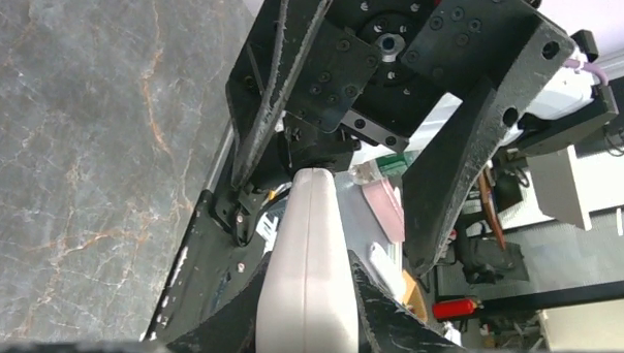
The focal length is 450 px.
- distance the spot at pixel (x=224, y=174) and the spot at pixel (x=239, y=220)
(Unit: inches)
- The distance is about 2.2 inches.
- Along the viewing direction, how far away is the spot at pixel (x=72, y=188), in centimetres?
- Around 35.0 centimetres.
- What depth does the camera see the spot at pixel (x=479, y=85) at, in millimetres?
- The depth is 211 millimetres.
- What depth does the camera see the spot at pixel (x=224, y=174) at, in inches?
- That's 20.5 inches.
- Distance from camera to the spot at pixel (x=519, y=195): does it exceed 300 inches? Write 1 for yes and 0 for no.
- 0
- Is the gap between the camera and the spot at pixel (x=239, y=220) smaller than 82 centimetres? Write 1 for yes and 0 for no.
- 1
